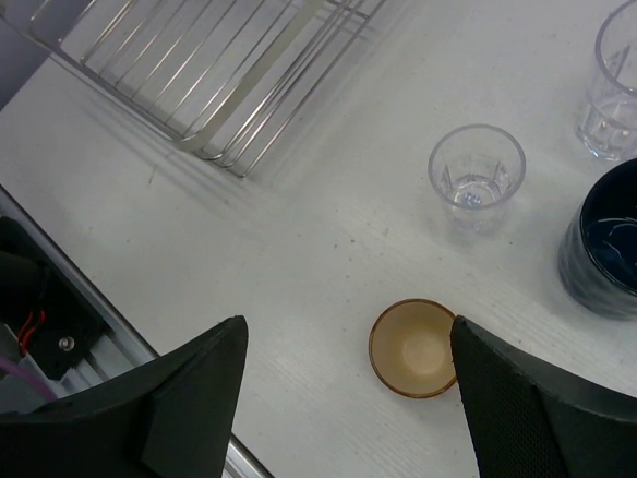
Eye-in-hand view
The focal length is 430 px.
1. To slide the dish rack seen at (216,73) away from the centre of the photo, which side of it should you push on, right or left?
right
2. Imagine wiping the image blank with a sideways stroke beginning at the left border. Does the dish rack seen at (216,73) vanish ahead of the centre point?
yes
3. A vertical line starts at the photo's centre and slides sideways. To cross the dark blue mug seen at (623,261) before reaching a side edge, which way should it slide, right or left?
right
